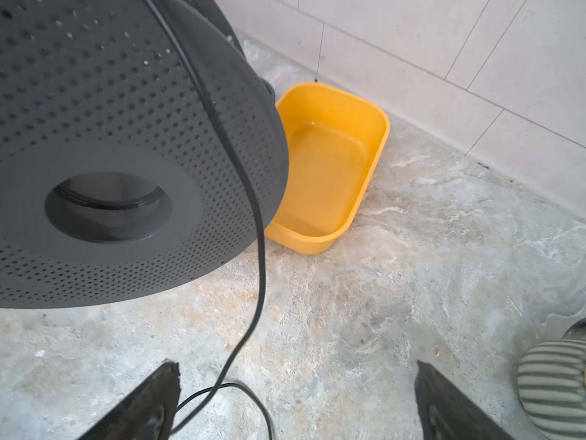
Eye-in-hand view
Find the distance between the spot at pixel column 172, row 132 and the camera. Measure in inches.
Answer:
4.4in
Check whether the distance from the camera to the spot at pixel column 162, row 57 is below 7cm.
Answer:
no
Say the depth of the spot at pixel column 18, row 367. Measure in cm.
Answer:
25.5cm
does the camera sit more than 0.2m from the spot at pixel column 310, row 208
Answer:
yes
